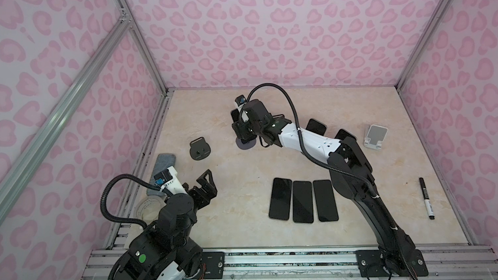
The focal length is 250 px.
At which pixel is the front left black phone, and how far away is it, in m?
(302, 190), 0.890 m
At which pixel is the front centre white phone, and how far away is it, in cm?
(326, 209), 84.8 cm
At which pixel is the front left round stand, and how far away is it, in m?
(199, 150), 0.961 m
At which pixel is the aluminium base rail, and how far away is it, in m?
(261, 264), 0.763 m
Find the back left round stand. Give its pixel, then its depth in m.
(249, 144), 1.007 m
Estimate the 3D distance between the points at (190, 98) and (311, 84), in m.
0.604
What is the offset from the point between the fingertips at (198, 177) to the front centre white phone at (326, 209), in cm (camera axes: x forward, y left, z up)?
10.8, -41.1, -13.9
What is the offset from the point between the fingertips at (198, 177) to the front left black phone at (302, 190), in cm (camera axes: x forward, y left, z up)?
15.0, -33.4, -8.7
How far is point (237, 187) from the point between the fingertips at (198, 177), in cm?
21.3
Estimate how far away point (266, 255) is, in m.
0.775
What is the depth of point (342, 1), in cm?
94.3
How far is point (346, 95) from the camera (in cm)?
121.0
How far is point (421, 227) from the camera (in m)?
0.827
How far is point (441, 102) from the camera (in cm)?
99.8
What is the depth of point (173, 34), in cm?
103.2
